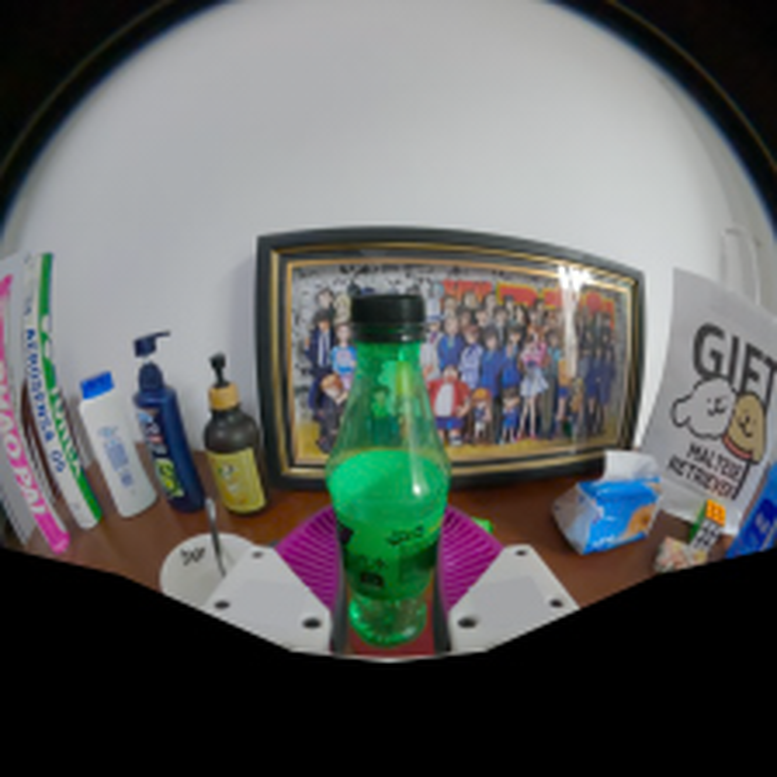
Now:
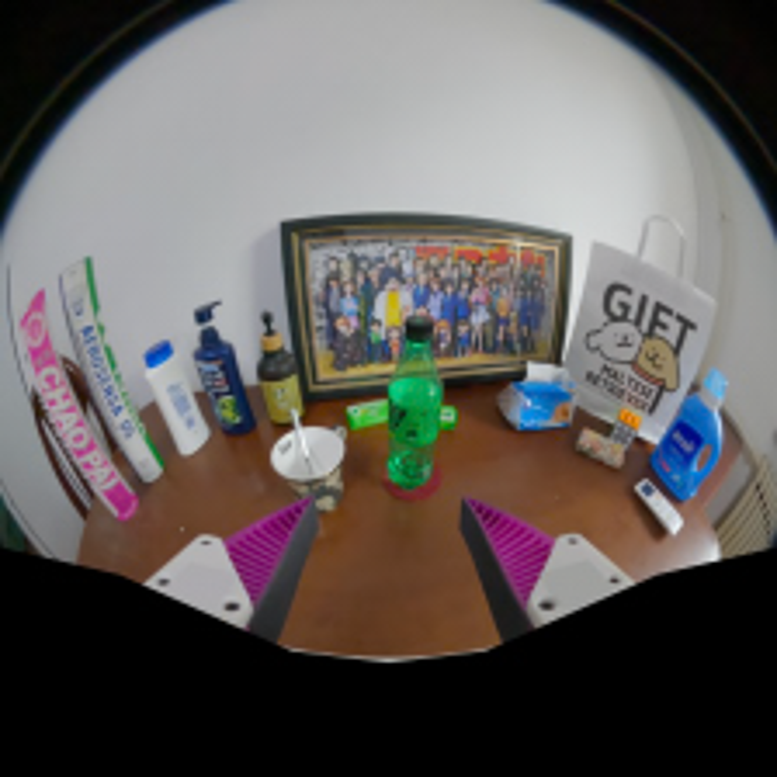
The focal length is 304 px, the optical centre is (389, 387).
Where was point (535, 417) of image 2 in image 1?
[607, 533]
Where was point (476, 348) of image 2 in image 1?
[527, 431]
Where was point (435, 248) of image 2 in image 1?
[471, 282]
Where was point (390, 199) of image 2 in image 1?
[410, 218]
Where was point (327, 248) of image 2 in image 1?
[320, 276]
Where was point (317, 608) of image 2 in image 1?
out of view
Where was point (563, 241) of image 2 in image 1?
[633, 279]
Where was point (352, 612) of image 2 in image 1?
out of view
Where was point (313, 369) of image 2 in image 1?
[289, 445]
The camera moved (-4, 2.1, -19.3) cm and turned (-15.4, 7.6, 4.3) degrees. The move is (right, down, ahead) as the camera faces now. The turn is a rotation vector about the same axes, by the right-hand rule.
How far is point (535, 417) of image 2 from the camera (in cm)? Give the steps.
In image 1: (607, 533)
Lens distortion: too large to triangulate
Depth by eye ≈ 51.5 cm
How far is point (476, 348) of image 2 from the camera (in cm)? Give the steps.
In image 1: (527, 431)
Lens distortion: too large to triangulate
Depth by eye ≈ 62.6 cm
